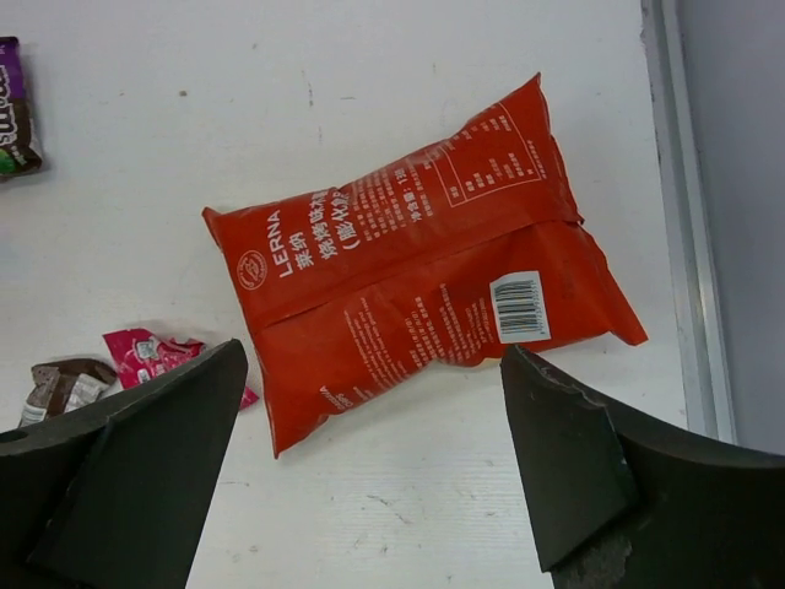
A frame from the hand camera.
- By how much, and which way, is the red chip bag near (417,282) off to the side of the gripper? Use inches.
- 0.8 in right to line up with the red chip bag near (417,282).
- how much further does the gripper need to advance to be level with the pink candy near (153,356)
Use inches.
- 4.7 in more.
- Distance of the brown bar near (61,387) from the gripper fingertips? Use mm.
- It's 333 mm.
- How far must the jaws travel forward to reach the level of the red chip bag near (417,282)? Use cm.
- The red chip bag near (417,282): 11.2 cm.
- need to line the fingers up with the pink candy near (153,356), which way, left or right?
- Left, judging by the image.
